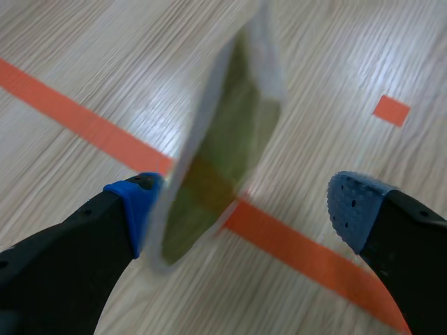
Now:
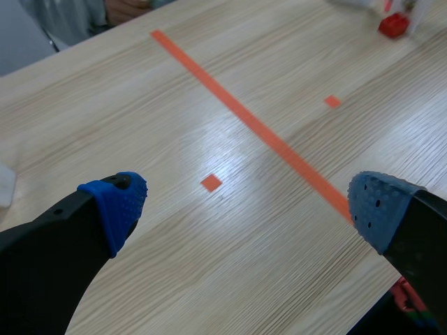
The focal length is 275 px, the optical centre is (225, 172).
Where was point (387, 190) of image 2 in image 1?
on the gripper
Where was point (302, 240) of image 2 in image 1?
out of view
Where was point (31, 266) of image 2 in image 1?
on the gripper
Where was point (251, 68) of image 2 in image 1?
[199, 82]
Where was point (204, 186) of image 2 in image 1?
out of view
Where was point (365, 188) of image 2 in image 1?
on the gripper
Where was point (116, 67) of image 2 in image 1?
out of view
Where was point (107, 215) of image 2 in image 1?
on the gripper
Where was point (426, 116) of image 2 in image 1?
out of view
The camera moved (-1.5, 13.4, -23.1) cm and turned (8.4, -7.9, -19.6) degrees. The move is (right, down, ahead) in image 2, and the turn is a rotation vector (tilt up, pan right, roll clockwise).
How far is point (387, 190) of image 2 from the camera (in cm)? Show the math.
Match in image 1: it moves with the camera, so can't triangulate
Depth by eye ≈ 8.9 cm
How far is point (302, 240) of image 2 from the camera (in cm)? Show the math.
Match in image 1: out of view, so can't triangulate
Depth by eye ≈ 30.1 cm
